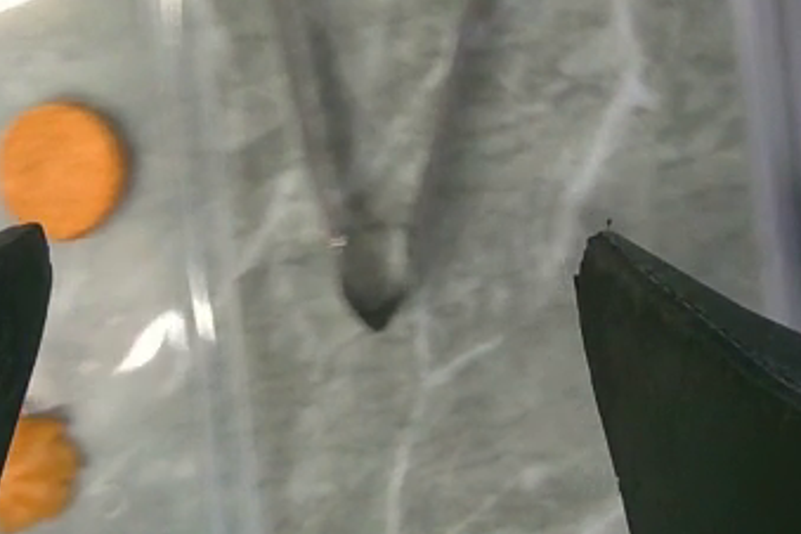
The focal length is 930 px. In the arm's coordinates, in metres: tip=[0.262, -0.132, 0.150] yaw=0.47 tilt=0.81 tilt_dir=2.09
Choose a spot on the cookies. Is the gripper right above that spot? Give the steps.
Cookies: at (60, 166)
Spot straight below the gripper: (352, 164)
Gap right in the picture ≈ -0.090 m
Gap up in the picture ≈ 0.000 m
Picture right, in the arm's axes = (cos(yaw), sin(yaw)) = (cos(0.47), sin(0.47)) = (0.892, 0.453)
Picture up, in the arm's axes = (-sin(yaw), cos(yaw)) = (-0.453, 0.892)
Move = gap right · picture right + gap up · picture up = -0.090 · (0.892, 0.453) + 0.000 · (-0.453, 0.892) = (-0.080, -0.041) m
Target = tip + move = (0.262, -0.132) + (-0.080, -0.041) = (0.182, -0.173) m
Distance to move = √((-0.080)² + (-0.041)²) = 0.090 m
Lined up (within 0.02 m)? 0.090 ≥ 0.02, so no
